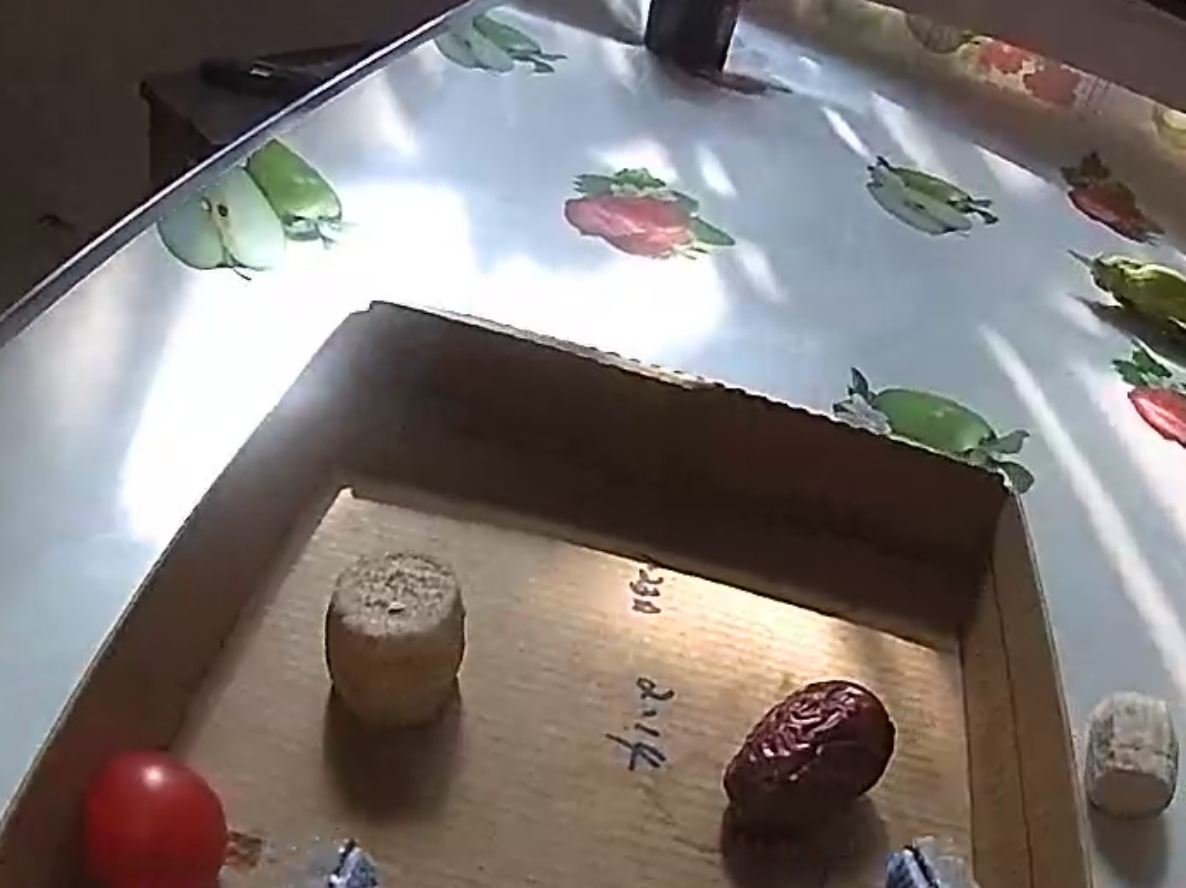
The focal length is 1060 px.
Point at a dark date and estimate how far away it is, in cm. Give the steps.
Location: (824, 744)
Opposite edges: (730, 813), (881, 704)
Span in pixels = sqrt((881 - 730)**2 + (813 - 704)**2) = 186 px
Actual span ~ 4.4 cm
Distance = focal length * actual span / span in pixels = 1060 * 4.4 / 186 = 25.1 cm
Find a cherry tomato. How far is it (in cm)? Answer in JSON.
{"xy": [155, 821], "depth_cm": 18.2}
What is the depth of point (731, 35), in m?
0.62
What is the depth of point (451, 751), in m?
0.24
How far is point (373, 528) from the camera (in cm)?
28.2
